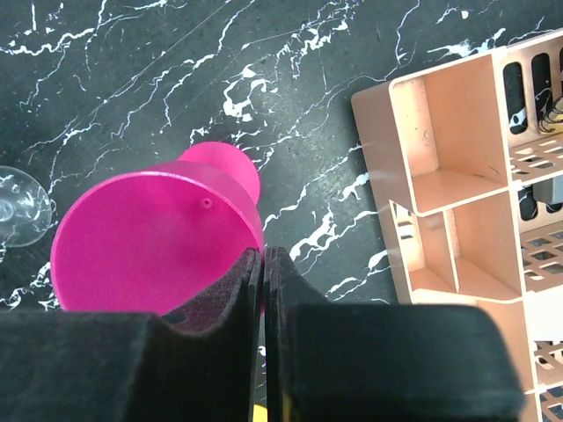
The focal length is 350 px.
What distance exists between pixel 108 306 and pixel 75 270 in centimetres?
2.3

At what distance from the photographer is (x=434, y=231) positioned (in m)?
0.27

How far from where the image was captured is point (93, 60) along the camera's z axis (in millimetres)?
261

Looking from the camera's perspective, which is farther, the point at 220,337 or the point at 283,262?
the point at 283,262

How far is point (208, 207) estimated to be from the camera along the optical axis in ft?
0.69

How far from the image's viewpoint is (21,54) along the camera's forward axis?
0.26 meters

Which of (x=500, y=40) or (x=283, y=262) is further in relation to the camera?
(x=500, y=40)

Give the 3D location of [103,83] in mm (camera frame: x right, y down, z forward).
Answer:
(-138, -101, 265)

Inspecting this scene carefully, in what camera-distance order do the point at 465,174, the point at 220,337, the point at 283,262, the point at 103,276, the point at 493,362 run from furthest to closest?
1. the point at 465,174
2. the point at 103,276
3. the point at 283,262
4. the point at 220,337
5. the point at 493,362

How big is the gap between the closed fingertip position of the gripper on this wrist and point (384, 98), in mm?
123

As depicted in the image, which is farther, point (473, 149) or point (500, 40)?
point (500, 40)

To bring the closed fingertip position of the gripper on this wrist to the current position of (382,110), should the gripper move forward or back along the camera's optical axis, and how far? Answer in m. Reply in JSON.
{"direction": "forward", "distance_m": 0.066}

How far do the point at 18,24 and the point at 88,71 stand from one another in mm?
55

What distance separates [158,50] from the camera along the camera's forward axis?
0.26m

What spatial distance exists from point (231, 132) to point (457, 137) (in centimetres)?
17.3

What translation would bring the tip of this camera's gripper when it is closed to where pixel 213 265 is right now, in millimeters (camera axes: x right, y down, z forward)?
(-32, 13, 52)

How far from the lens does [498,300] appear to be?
0.778 ft

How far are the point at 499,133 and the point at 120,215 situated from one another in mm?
217

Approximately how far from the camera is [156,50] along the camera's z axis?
262 mm

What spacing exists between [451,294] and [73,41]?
0.34m

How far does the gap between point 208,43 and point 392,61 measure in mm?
145

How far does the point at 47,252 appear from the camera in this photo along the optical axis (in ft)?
0.97

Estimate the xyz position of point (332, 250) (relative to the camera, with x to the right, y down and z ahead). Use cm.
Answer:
(4.5, 3.2, 31.1)

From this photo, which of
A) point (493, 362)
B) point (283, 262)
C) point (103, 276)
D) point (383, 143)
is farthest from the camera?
point (383, 143)

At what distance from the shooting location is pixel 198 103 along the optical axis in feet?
0.90

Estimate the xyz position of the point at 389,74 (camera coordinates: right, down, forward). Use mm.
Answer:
(86, -112, 276)

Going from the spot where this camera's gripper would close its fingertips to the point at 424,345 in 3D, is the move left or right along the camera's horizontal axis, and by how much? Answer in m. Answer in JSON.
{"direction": "right", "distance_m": 0.021}
